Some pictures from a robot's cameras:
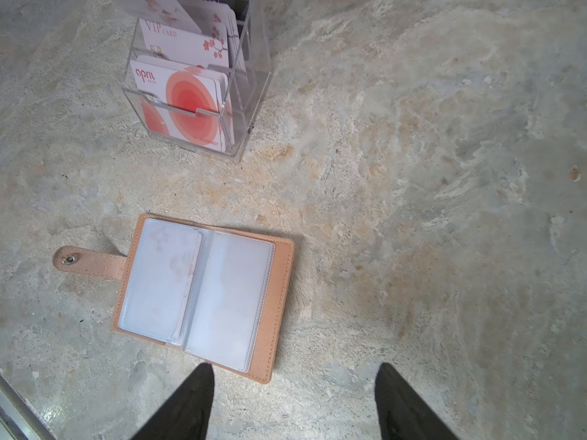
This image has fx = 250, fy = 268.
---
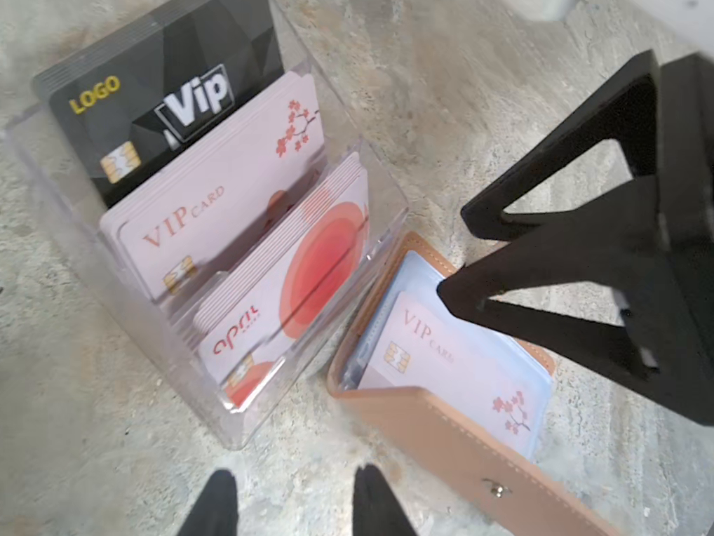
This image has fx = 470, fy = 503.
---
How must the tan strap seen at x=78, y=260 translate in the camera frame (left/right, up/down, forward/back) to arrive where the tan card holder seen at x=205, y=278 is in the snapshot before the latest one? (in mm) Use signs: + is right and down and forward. (134, 13, -27)
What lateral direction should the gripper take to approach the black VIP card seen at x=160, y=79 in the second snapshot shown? left
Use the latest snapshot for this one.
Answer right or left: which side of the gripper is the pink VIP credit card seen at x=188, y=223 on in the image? left
